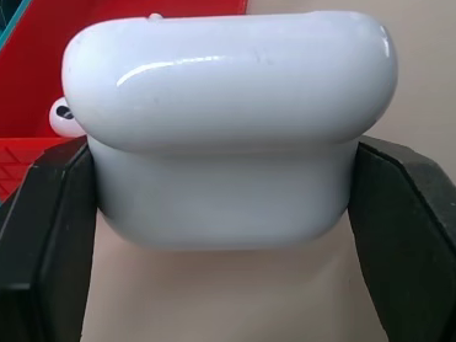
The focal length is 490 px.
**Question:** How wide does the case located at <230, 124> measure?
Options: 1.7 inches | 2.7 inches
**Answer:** 1.7 inches

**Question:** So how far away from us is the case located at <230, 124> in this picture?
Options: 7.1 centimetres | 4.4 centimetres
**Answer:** 7.1 centimetres

